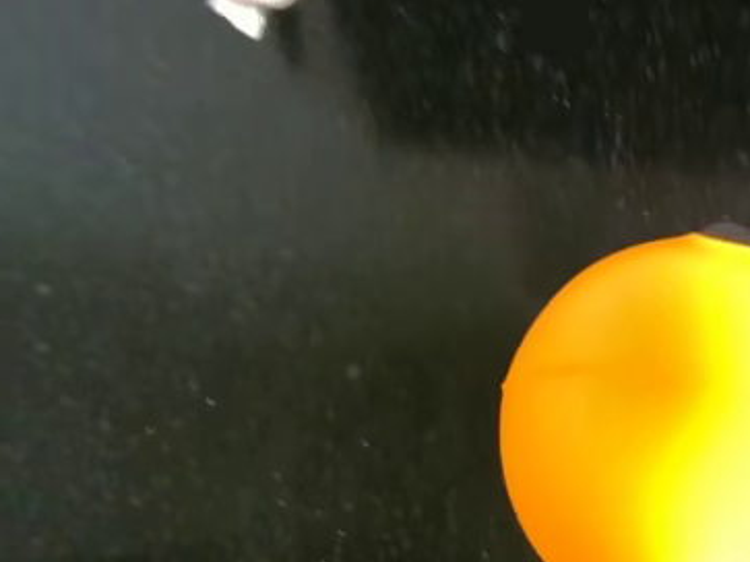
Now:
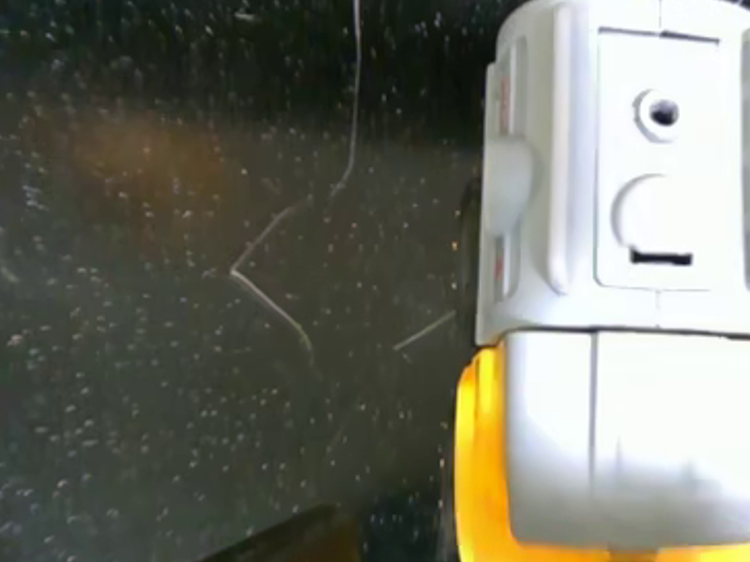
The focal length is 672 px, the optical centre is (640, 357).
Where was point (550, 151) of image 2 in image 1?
out of view
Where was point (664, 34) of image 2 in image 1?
out of view
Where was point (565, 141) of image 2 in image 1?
out of view
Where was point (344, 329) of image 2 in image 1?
out of view
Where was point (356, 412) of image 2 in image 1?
out of view
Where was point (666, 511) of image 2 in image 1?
out of view
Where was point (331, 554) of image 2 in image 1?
on the gripper
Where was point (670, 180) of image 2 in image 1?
out of view
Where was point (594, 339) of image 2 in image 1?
out of view
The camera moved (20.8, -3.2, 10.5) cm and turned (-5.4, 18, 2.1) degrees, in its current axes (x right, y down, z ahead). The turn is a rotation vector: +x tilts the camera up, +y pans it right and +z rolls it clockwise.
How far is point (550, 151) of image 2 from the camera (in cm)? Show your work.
Match in image 1: out of view, so can't triangulate
Depth ≈ 9.0 cm
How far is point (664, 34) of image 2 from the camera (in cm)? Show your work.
Match in image 1: out of view, so can't triangulate
Depth ≈ 9.4 cm
